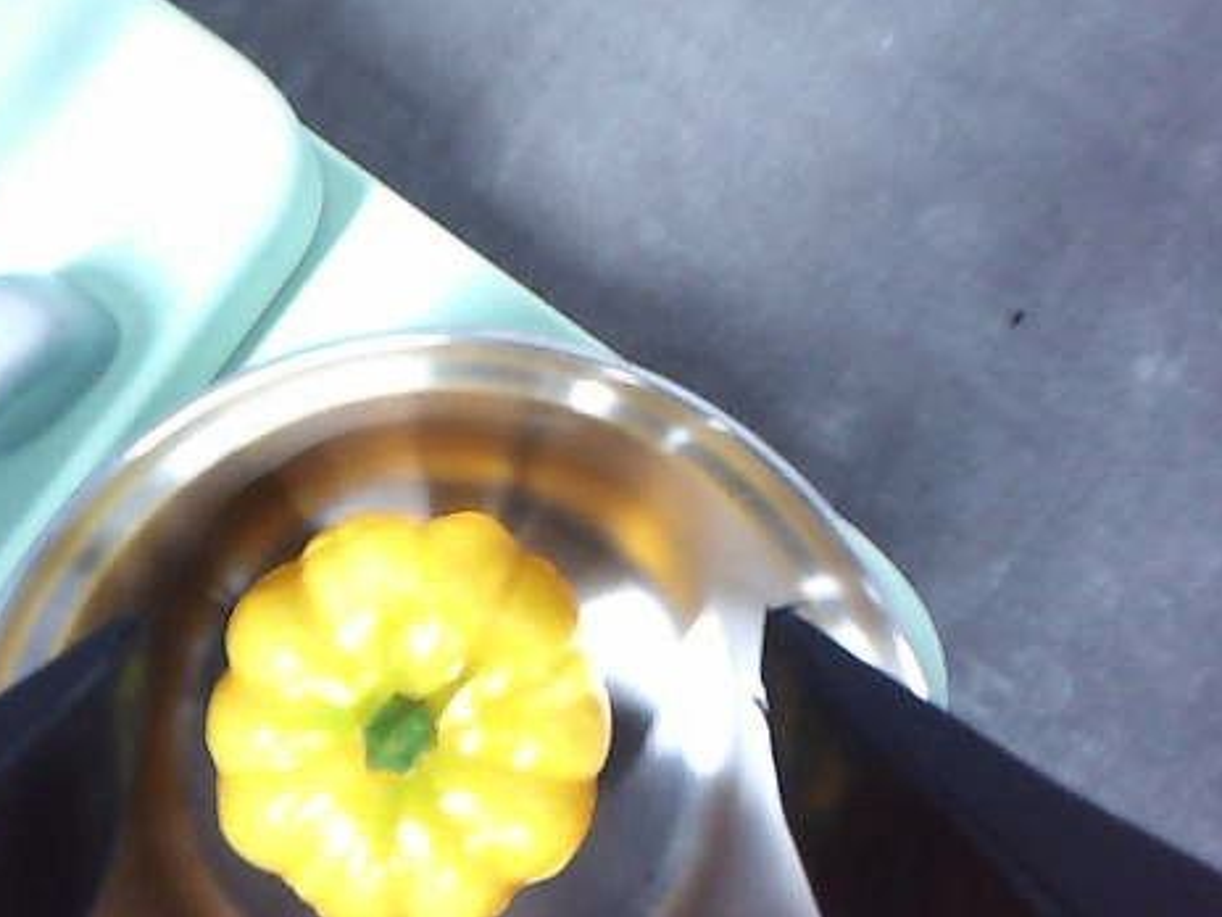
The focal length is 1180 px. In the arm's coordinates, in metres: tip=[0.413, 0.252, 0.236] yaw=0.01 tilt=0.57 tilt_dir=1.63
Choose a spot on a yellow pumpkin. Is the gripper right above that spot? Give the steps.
Yellow pumpkin: at (406, 723)
Where the gripper would land: (469, 634)
Offset right in the image: about -0.011 m
Offset up in the image: about -0.015 m
Image right, in the arm's axes = (cos(yaw), sin(yaw)) = (cos(0.01), sin(0.01)) = (1.000, 0.010)
Image up, in the arm's axes = (-sin(yaw), cos(yaw)) = (-0.010, 1.000)
Move = offset right * image right + offset up * image up = -0.011 * (1.000, 0.010) + (-0.015) * (-0.010, 1.000) = (-0.011, -0.015) m
New position = tip + move = (0.413, 0.252) + (-0.011, -0.015) = (0.402, 0.237) m
Length of the move = sqrt((-0.011)^2 + (-0.015)^2) = 0.019 m
Lined up (within 0.02 m)? 0.019 < 0.02, so yes
